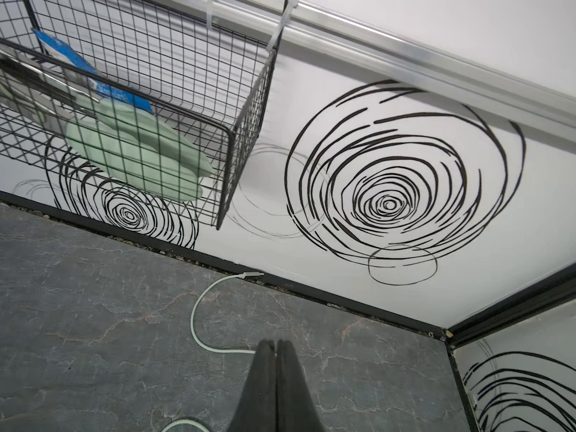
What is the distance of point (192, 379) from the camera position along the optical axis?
364mm

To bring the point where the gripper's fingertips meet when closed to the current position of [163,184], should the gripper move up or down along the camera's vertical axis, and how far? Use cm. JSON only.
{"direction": "up", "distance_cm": 7.2}

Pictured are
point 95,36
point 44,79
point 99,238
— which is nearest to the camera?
point 44,79

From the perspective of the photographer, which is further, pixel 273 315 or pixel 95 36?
pixel 273 315

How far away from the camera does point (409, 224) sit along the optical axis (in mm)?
409

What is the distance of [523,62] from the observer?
0.248 metres

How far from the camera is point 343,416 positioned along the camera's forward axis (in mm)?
395

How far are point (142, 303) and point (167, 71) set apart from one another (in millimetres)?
351

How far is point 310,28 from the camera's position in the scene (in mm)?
229

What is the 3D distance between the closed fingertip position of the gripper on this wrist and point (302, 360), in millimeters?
385

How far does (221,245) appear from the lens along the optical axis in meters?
0.514

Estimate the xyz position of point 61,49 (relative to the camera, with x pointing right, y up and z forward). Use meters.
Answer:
(-0.193, 0.133, 0.193)

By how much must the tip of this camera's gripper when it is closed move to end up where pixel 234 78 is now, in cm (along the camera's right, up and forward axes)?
(-5.5, 19.8, 17.9)

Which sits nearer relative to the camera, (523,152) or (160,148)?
(160,148)

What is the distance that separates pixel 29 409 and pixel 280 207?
0.428 m

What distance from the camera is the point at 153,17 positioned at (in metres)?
0.241

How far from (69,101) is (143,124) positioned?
0.046 m

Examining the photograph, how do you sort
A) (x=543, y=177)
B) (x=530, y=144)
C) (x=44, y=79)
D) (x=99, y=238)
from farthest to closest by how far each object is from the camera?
(x=99, y=238), (x=543, y=177), (x=530, y=144), (x=44, y=79)

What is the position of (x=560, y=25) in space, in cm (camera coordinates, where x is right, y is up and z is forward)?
(24.0, 15.8, 22.8)

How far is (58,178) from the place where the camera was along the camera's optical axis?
17.99 inches

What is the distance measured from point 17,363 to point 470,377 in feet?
2.638

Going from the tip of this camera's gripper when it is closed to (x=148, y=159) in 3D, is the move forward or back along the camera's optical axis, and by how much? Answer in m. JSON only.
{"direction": "forward", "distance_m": 0.072}

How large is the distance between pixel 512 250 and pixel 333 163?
1.056ft

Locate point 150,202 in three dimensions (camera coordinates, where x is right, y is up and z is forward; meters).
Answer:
(-0.276, 0.025, 0.464)

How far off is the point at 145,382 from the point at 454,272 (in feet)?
1.785

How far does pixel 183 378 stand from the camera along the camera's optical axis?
36.1 centimetres

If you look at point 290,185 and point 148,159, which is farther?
point 290,185
